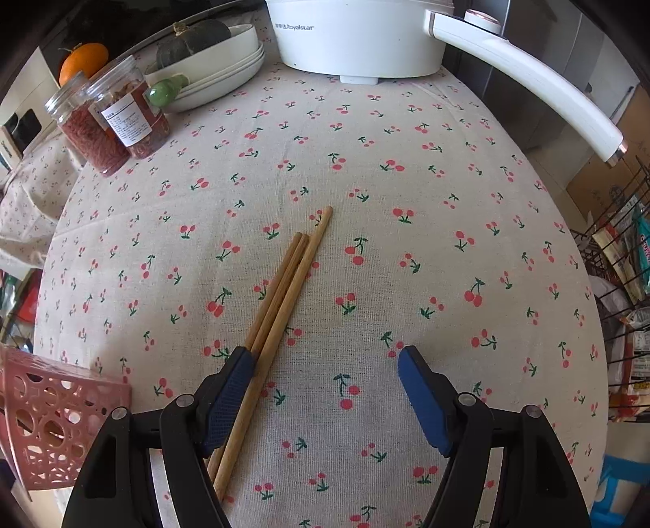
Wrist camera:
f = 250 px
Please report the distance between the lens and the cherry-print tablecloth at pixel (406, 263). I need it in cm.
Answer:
13.7 cm
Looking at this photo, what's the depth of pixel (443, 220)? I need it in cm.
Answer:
14.5 cm
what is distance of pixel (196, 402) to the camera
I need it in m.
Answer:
0.071 m
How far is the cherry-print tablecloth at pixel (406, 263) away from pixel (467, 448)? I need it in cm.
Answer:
10.4 cm
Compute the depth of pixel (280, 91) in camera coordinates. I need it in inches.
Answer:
8.3 in
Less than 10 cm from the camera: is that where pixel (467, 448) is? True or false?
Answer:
true
